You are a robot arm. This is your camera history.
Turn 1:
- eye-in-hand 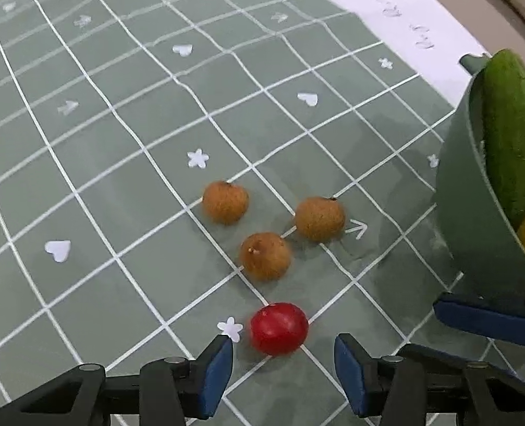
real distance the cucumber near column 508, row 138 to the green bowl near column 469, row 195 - 0.061 m
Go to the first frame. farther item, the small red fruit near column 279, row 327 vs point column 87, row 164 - point column 87, row 164
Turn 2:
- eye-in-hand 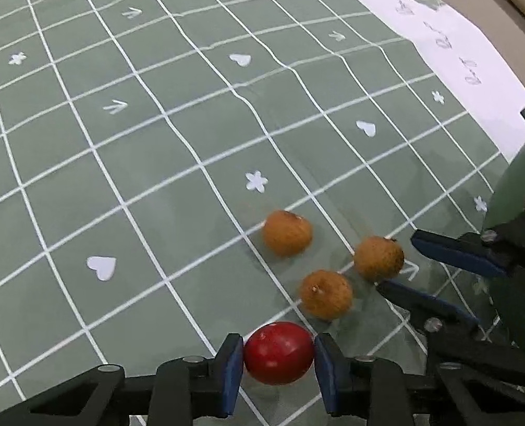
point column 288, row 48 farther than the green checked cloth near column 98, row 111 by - 0.060 m
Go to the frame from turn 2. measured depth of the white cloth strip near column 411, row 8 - 0.380 m
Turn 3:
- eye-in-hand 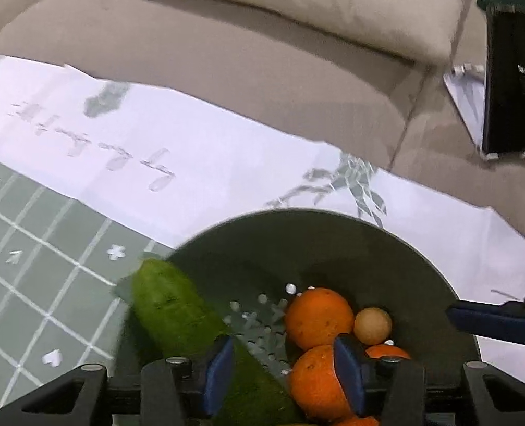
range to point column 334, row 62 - 0.431 m
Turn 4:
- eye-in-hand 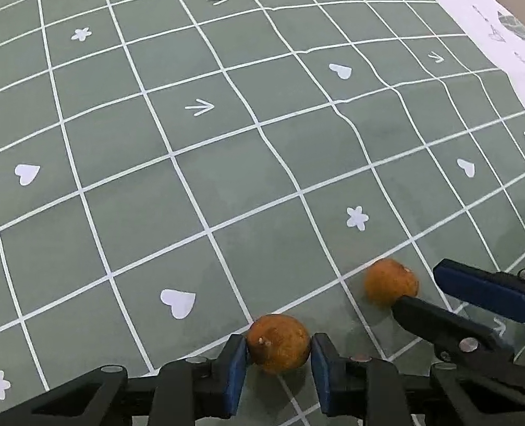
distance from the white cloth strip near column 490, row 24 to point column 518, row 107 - 0.129 m
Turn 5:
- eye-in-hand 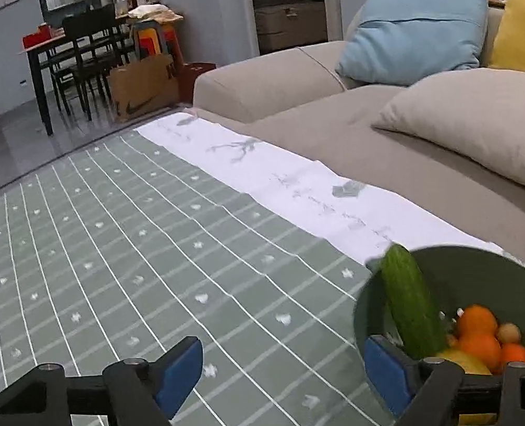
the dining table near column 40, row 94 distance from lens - 2.744 m
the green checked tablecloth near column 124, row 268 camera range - 0.524 m
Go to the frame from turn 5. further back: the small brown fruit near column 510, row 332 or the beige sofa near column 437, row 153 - the beige sofa
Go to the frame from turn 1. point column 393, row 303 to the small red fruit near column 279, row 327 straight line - 0.079 m
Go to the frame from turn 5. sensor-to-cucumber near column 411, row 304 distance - 0.300 m
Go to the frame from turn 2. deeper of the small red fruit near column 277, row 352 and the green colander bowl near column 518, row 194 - the green colander bowl
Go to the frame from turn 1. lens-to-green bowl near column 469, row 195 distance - 0.184 m
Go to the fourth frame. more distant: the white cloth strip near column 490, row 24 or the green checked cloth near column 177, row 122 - the white cloth strip
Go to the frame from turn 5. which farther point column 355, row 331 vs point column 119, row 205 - point column 119, row 205
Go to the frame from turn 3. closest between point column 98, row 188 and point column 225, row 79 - point column 98, row 188
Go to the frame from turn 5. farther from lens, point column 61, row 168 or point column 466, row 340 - point column 61, row 168
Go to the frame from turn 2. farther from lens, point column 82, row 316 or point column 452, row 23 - point column 452, row 23
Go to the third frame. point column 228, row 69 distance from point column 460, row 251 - 0.305 m
